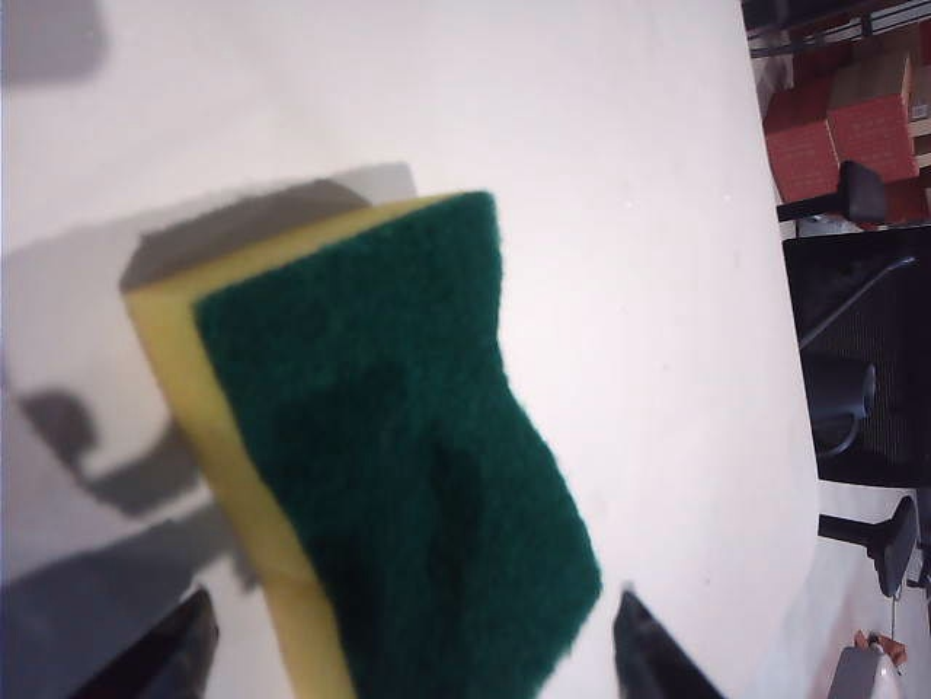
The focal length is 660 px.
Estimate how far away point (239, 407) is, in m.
0.096
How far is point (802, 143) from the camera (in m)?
2.356
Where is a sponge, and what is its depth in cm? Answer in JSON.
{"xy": [396, 498], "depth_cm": 11.6}
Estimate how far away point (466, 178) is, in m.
0.174
